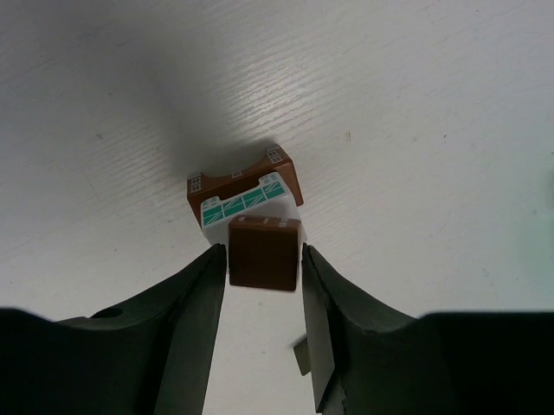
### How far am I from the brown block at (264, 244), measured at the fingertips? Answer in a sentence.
The brown block at (264, 244) sits 13 millimeters from the gripper's fingertips.

